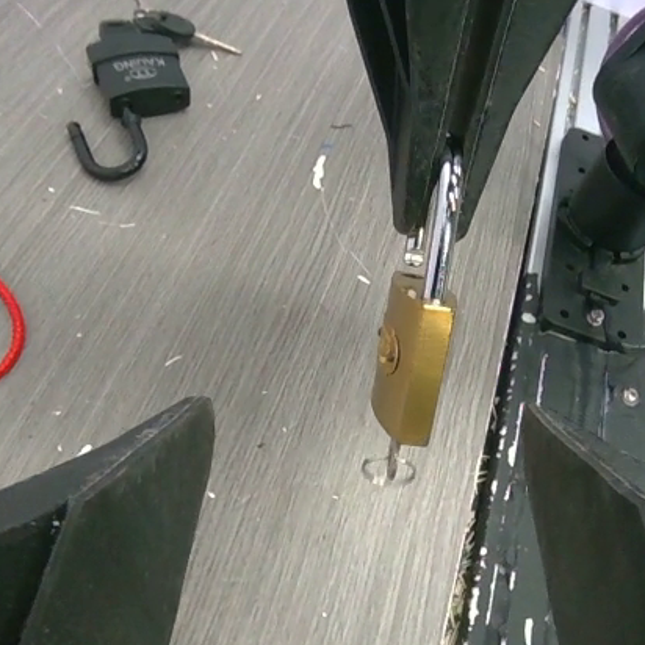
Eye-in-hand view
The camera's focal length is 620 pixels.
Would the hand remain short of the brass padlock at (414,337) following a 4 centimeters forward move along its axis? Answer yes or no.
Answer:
No
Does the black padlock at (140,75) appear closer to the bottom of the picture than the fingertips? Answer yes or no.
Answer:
No
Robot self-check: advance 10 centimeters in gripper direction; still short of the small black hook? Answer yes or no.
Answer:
Yes
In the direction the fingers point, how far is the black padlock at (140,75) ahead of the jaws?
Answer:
29.9 centimeters
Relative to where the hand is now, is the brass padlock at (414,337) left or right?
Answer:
Right
